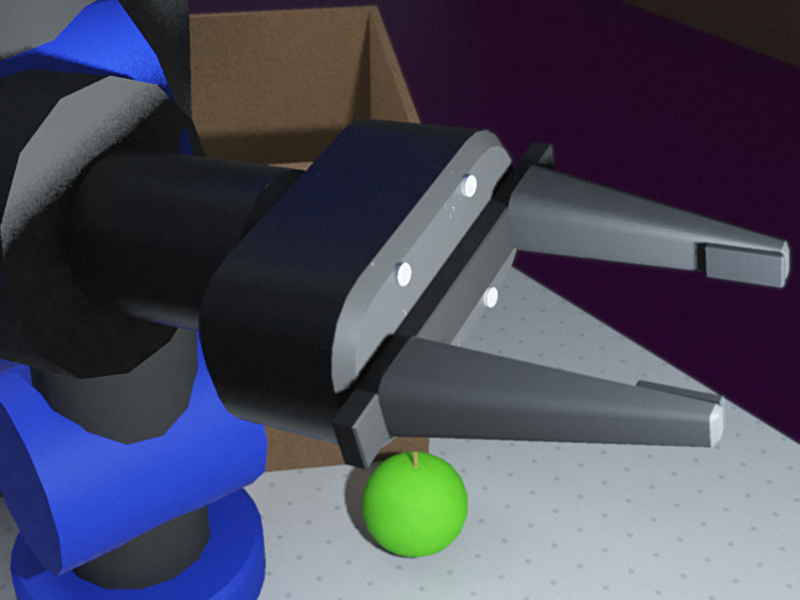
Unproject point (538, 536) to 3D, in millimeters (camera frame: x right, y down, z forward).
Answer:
(85, 145, 726)

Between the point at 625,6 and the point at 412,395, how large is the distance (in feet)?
14.182

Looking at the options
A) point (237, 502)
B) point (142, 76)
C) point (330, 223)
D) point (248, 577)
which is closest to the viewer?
point (330, 223)

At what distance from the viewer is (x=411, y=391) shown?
24.1 cm

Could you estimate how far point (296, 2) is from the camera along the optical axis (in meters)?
4.381

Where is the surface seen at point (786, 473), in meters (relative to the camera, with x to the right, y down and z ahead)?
(0.253, 0.114, 0.774)

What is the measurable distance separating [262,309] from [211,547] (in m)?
0.447

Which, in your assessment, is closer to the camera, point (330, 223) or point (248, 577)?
point (330, 223)

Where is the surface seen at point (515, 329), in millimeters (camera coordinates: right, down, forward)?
(89, 23, 914)

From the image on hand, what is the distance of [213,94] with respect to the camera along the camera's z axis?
2.943 feet

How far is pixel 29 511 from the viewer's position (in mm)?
607

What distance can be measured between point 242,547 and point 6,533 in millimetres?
164

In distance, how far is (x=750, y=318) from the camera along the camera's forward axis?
8.607 ft

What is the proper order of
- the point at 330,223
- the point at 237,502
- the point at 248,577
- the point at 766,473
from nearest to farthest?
the point at 330,223 < the point at 248,577 < the point at 237,502 < the point at 766,473

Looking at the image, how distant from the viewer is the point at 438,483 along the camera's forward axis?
685 millimetres

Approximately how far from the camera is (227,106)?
35.59 inches

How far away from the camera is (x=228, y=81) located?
35.17 inches

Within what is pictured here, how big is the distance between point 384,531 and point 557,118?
2948mm

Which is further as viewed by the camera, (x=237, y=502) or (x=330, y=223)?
(x=237, y=502)

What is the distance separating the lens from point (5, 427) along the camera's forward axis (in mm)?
585

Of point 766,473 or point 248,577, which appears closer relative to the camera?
point 248,577

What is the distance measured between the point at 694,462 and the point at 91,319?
0.550 metres

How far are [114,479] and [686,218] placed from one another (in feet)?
1.273
